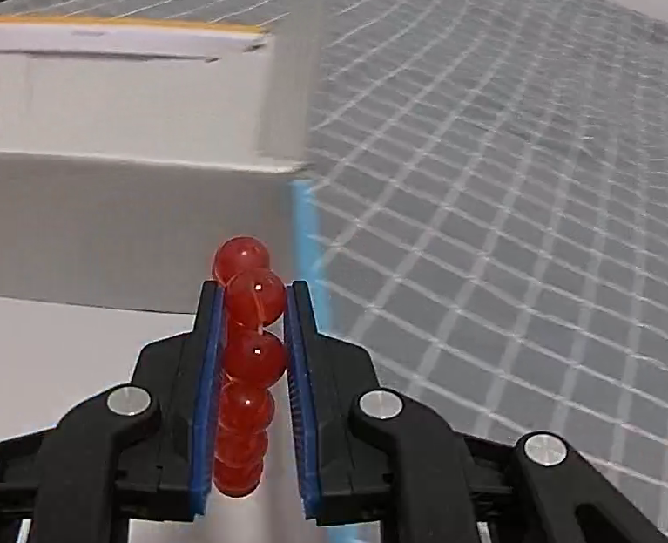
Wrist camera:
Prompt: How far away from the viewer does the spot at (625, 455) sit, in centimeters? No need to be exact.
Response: about 31 cm

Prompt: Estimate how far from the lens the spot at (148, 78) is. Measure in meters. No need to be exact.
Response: about 0.43 m

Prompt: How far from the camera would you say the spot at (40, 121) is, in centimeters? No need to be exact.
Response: about 42 cm

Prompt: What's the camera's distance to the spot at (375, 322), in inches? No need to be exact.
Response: about 14 in

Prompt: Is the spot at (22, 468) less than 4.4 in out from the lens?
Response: yes

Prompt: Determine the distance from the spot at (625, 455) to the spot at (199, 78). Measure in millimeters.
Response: about 458 mm

